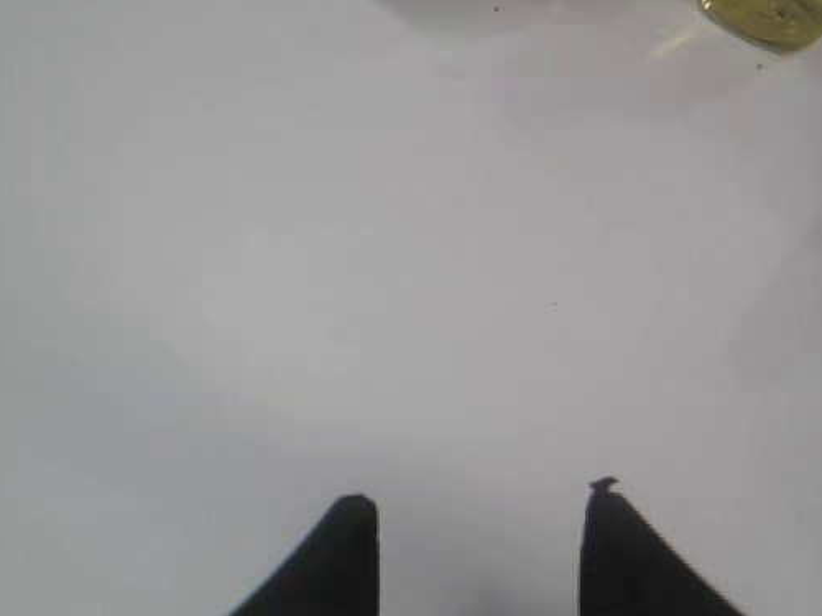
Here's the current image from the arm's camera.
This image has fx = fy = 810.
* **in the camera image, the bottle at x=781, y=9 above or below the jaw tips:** above
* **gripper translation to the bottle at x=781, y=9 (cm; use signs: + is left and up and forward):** (-13, 8, 26)
